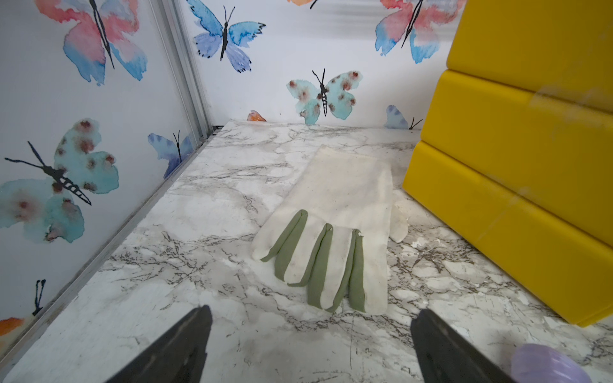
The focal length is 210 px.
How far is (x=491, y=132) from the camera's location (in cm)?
19.9

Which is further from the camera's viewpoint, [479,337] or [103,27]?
[103,27]

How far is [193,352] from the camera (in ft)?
0.274

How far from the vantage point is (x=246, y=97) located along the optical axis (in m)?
0.466

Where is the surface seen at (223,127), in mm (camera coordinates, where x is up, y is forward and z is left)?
(138, 463, 187)

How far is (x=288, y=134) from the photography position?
0.443m

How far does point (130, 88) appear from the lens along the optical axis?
0.330m

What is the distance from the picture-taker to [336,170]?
1.103 feet

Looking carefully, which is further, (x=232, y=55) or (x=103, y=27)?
(x=232, y=55)

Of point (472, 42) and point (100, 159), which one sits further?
point (100, 159)

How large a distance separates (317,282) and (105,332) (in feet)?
0.583

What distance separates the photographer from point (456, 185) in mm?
241

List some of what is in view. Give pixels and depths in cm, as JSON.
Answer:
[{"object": "purple roll", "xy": [548, 364], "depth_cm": 14.2}, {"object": "drawer", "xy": [518, 185], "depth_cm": 19.6}]

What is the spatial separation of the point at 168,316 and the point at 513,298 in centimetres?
31.5

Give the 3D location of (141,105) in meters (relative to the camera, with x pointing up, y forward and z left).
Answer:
(0.137, 0.350, 0.275)

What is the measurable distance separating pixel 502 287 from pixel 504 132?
13.9 cm

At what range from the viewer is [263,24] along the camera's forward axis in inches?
15.30

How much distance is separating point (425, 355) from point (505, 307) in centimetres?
18.3
